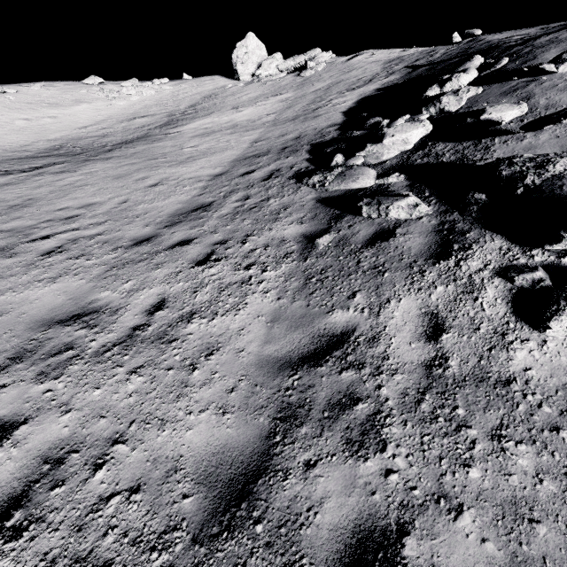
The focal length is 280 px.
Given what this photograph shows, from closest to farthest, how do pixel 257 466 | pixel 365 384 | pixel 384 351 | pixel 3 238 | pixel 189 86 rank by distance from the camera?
pixel 257 466 < pixel 365 384 < pixel 384 351 < pixel 3 238 < pixel 189 86

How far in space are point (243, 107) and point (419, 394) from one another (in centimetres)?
1919

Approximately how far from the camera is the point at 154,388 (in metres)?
3.54

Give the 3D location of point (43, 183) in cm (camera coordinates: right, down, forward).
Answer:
(-954, -397, 1128)

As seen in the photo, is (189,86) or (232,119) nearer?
(232,119)

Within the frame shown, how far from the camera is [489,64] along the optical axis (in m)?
8.58

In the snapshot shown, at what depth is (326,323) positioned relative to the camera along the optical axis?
152 inches

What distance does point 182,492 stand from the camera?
8.68ft

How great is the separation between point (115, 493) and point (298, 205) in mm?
6009

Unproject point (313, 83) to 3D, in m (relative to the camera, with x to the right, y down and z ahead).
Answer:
(1.87, -12.61, 17.89)

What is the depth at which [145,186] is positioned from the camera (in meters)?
9.69

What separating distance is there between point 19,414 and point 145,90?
31.4 metres

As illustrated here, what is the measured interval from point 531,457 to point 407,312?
1.76 m

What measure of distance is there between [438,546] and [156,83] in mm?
36204

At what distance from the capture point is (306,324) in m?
3.96

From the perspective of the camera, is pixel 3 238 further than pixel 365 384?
Yes

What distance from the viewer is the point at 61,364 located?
13.0 ft

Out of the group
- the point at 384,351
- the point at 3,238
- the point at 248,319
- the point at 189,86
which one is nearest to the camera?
the point at 384,351

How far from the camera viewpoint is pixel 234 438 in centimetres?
298

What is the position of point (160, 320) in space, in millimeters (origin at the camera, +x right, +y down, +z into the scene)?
(-1941, 582, 4484)

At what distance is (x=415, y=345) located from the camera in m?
3.40

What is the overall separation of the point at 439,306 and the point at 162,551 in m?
3.79

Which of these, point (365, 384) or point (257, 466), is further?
point (365, 384)
